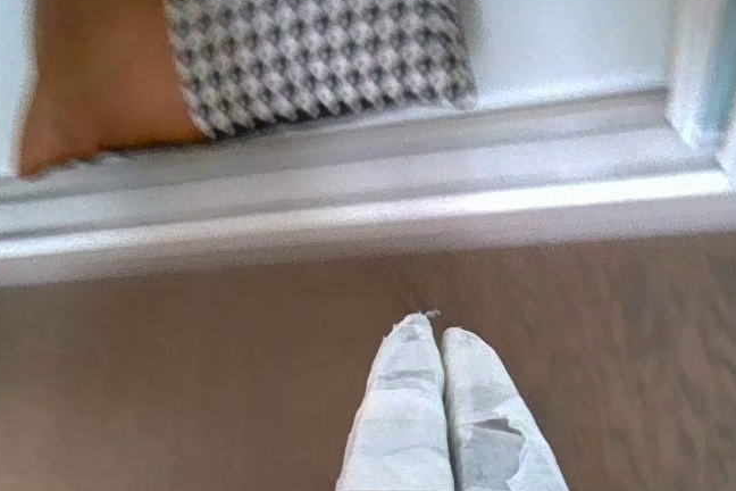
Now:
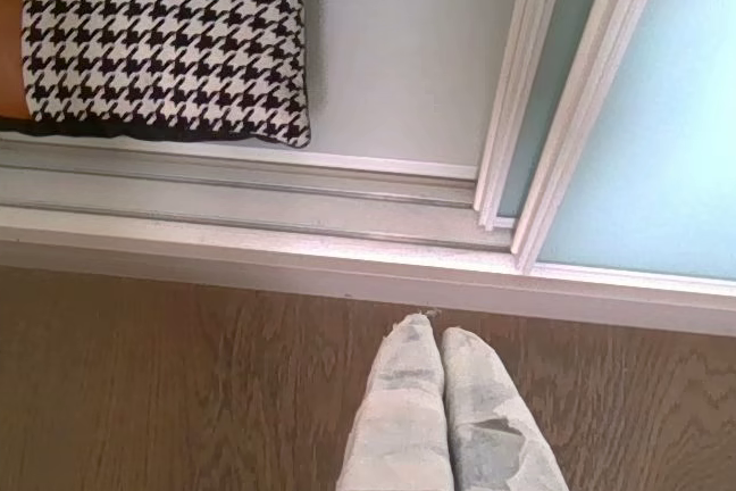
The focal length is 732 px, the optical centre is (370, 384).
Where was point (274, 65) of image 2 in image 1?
[424, 24]
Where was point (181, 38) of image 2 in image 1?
[326, 22]
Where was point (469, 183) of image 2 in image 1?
[664, 98]
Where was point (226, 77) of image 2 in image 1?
[378, 52]
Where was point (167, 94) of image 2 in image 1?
[324, 84]
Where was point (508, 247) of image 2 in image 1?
[716, 162]
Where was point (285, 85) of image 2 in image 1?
[440, 43]
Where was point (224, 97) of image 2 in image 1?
[380, 72]
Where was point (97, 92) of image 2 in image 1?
[258, 99]
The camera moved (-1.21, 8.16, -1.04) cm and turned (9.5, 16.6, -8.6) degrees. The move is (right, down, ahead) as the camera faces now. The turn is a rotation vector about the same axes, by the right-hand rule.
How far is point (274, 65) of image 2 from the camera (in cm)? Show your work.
Match in image 1: (424, 24)
Lens distortion: small
Without the rotation = (424, 24) rotated by (-9.5, -16.6, 8.6) degrees = (255, 158)
Disparity in y = 158 - 65 = 93 px
Pixels from centre = 158 - 384 = -226 px
Depth = (focal length × move down - pixels from centre × move ahead) / disparity = (732 × 8.16 - (-226) × (-1.04)) / 93 = (5973.12 - 235.04) / 93 = 5738.08 / 93 = 61.7 cm
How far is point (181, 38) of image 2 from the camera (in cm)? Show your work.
Match in image 1: (326, 22)
Lens distortion: small
Without the rotation = (326, 22) rotated by (-9.5, -16.6, 8.6) degrees = (161, 131)
Disparity in y = 131 - 38 = 93 px
Pixels from centre = 131 - 384 = -253 px
Depth = (focal length × move down - pixels from centre × move ahead) / disparity = (732 × 8.16 - (-253) × (-1.04)) / 93 = (5973.12 - 263.12) / 93 = 5710 / 93 = 61.4 cm
